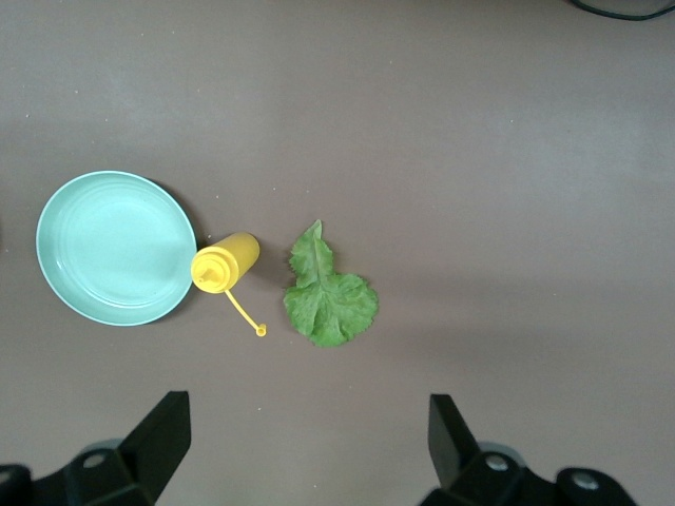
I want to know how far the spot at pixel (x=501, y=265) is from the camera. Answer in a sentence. From where the picture was taken, the spot at pixel (x=501, y=265) is about 552 mm away.
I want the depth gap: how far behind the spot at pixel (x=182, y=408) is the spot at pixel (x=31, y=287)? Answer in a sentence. The depth offset of the spot at pixel (x=31, y=287) relative to the spot at pixel (x=182, y=408) is 397 mm.
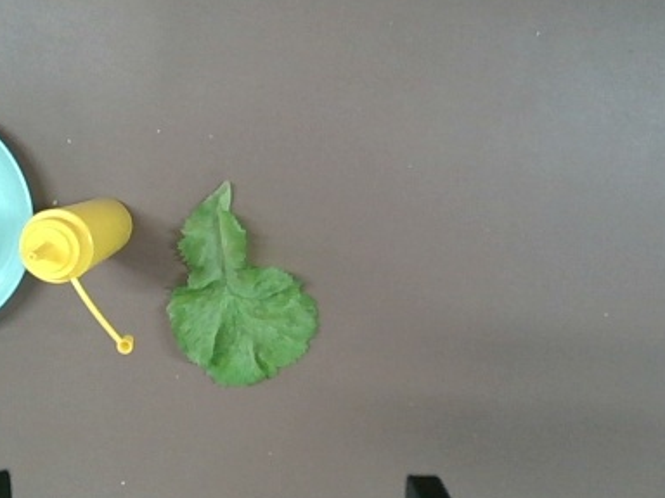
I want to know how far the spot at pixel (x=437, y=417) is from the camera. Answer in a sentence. From where the picture was taken, the spot at pixel (x=437, y=417) is about 598 mm away.
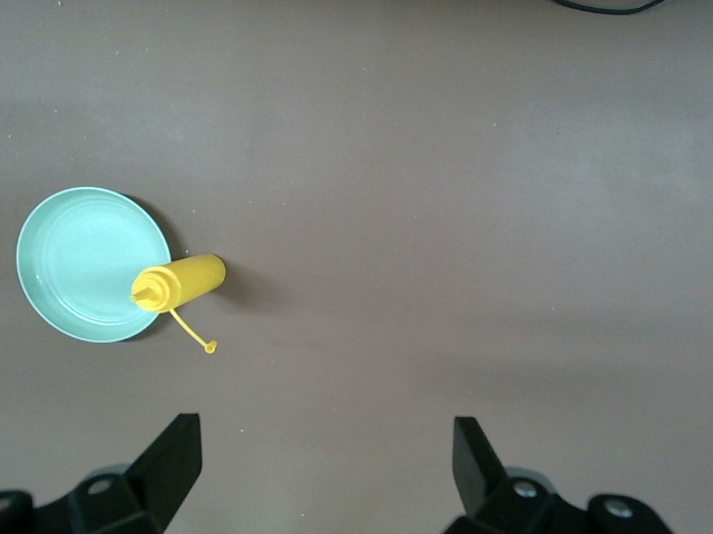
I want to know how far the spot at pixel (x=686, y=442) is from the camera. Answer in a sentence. From where the picture was taken, the spot at pixel (x=686, y=442) is about 569 mm away.
